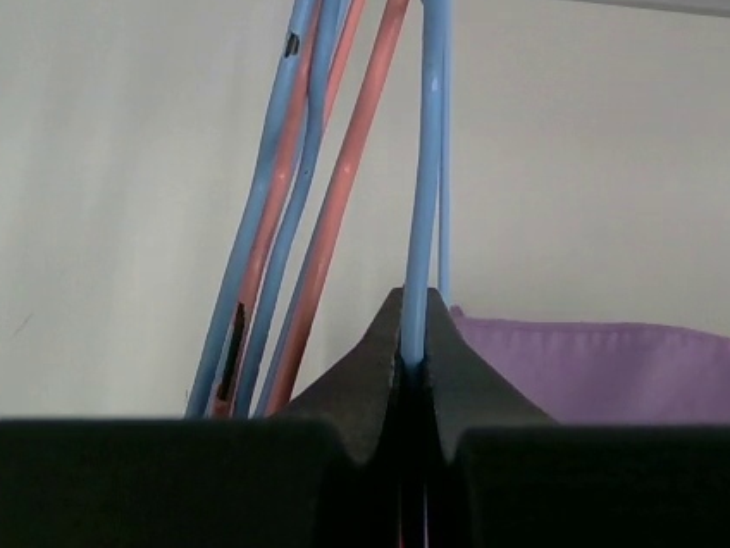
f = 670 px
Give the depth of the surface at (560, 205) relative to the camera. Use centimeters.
52 cm
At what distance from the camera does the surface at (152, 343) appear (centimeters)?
45 cm
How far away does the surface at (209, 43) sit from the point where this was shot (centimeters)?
55 cm
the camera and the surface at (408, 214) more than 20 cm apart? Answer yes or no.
yes
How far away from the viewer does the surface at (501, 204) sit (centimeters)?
52 cm
